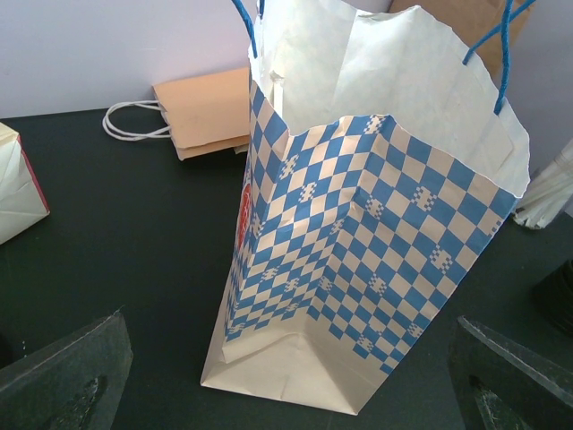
Question: 49cm: is the blue-checked paper bag located at [358, 251] farther than that from the camera? True or false?
Answer: False.

Question: Which one is more in the foreground, the point at [485, 238] or the point at [471, 391]?
Answer: Going with the point at [471, 391].

Question: Length of the straight line joining the point at [179, 399] and the blue-checked paper bag located at [358, 251] in cm?
Answer: Straight line: 21.7cm.

Question: How far off is the point at [301, 327] from the point at [508, 388] in cm?
Answer: Best guess: 23.8cm.

Question: Which is more close to camera, the point at [301, 327] or the point at [508, 388]?
Answer: Closer: the point at [508, 388]

Question: Depth to the point at [179, 399], please. Use cm.
Answer: Somewhere near 31.0cm.

